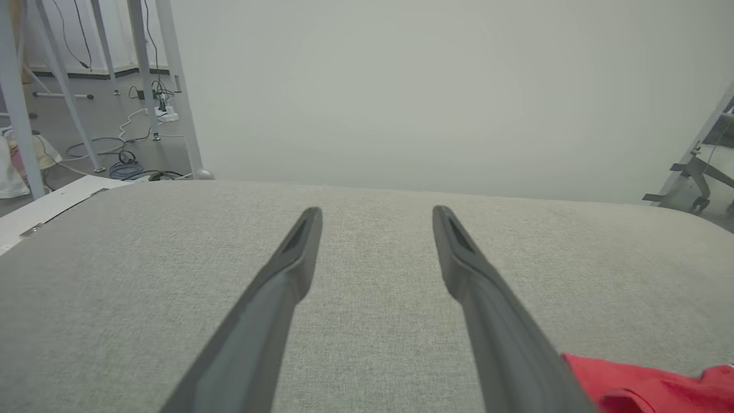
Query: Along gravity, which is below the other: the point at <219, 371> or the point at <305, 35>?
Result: The point at <219, 371>
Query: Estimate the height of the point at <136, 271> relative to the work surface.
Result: 0 mm
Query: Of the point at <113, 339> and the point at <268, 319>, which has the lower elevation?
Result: The point at <113, 339>
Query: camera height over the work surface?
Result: 208 mm
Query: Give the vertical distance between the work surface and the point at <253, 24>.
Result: 197 mm
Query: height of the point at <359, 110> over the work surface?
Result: 55 mm
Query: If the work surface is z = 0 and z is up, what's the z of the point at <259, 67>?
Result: 123 mm
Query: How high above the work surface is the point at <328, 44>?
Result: 174 mm
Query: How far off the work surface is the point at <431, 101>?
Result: 85 mm
